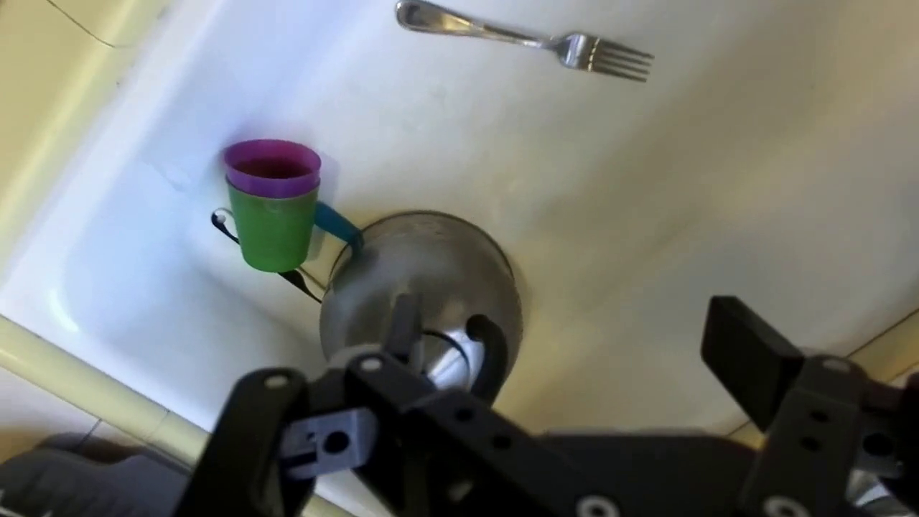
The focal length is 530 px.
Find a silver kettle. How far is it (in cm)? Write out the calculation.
Location: (428, 257)
Edge pixels: (332, 271), (522, 322)
Size in the image = √((522 − 332)² + (322 − 271)²) = 197 px
Actual size ≈ 18.0 cm
Distance = focal length × actual size / size in the image = 530 × 18.0 / 197 = 48.4 cm
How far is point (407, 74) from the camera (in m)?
0.445
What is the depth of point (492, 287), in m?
0.442
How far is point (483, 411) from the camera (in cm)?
9.3
